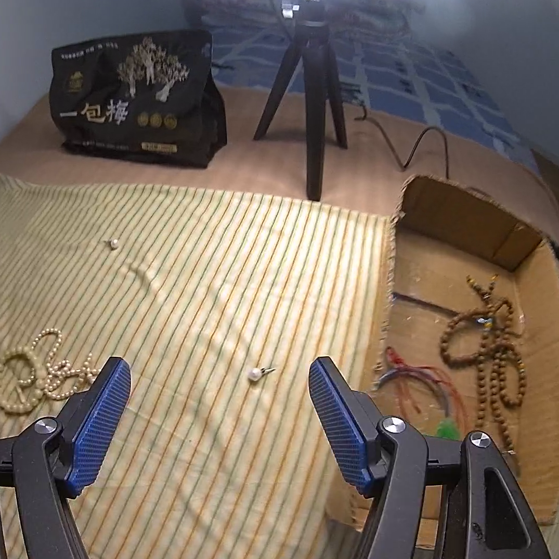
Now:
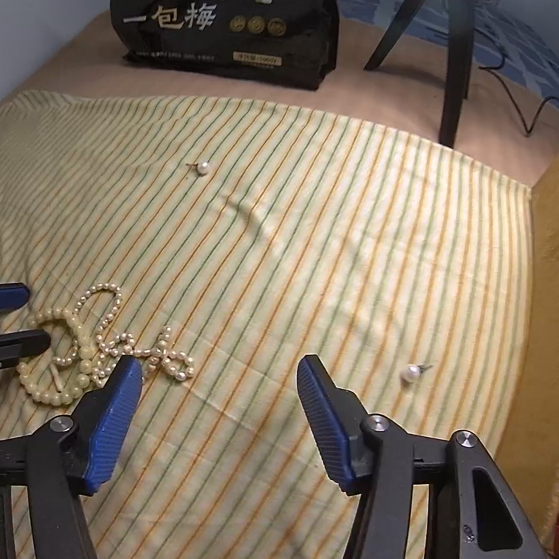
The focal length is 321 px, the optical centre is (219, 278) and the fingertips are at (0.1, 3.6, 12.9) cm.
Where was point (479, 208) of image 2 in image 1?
[330, 246]
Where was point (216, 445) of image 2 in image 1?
[124, 429]
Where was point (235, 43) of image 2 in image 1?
[142, 135]
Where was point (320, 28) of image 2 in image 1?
[201, 120]
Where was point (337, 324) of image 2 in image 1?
[199, 345]
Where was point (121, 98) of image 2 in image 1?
[59, 186]
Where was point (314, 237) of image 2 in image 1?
[187, 288]
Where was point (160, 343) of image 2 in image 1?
[85, 364]
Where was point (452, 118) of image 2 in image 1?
[314, 175]
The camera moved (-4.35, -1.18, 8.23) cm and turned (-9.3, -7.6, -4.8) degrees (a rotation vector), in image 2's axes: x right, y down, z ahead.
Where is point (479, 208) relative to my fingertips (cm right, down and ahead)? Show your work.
In image 1: (330, 246)
Lens distortion: too large to triangulate
Depth ≈ 16.0 cm
Right of the camera ≈ 17.6 cm
Down from the camera ≈ -4.7 cm
From the fingertips = (right, down, depth) − fingertips = (17.6, -4.7, 16.0) − (0.1, 3.6, 12.9) = (17.5, -8.3, 3.1) cm
Between the fingers? no
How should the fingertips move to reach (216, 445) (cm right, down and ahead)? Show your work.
In image 1: (124, 429)
Lens distortion: significant, but it mostly cancels in the depth
Corrected for the turn = (124, 429) rotated by (9.3, 7.6, 4.8) degrees = (164, 360)
Shift in y = 360 − 445 = -85 px
Pixels from centre = 360 − 278 = 82 px
Depth = (focal length × move down − pixels from centre × move ahead) ÷ shift = (321 × (-1.18) − 82 × 8.23) ÷ (-85) = (-378.78 − 674.86) ÷ (-85) = -1053.64 ÷ (-85) = 12.4 cm
Right of the camera ≈ -0.1 cm
Down from the camera ≈ 7.2 cm
From the fingertips = (right, down, depth) − fingertips = (-0.1, 7.2, 12.4) − (0.1, 3.6, 12.9) = (-0.2, 3.6, -0.5) cm
Between the fingers? no
